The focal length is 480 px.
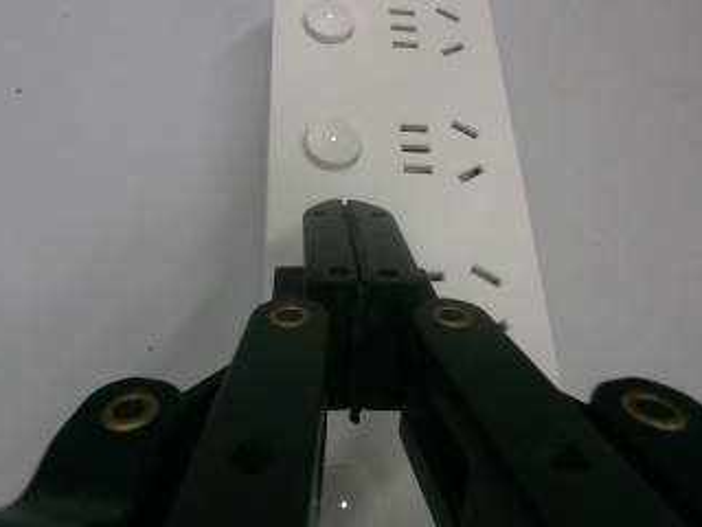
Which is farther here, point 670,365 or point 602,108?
point 602,108

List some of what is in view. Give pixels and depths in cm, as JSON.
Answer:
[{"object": "round button", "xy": [330, 143], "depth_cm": 12.4}]

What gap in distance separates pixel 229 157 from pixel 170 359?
69 millimetres

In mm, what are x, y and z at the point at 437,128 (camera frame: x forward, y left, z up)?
(134, -24, 37)

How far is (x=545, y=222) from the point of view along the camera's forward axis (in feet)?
0.544

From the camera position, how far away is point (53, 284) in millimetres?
131

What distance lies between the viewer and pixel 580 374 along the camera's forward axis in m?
0.148

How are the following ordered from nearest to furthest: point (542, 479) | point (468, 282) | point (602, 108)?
point (542, 479) < point (468, 282) < point (602, 108)

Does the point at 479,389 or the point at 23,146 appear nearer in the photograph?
the point at 479,389

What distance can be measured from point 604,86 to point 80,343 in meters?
0.208

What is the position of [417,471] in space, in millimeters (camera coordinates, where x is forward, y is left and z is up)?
(78, -11, -34)

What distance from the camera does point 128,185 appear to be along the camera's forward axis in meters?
0.147

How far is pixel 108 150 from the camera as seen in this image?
0.492ft

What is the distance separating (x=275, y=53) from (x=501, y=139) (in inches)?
2.70

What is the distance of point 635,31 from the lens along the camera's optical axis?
20.9cm

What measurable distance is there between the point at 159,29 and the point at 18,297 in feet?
0.358

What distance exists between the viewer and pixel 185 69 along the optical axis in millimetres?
167

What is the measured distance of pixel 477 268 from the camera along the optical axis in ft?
0.396
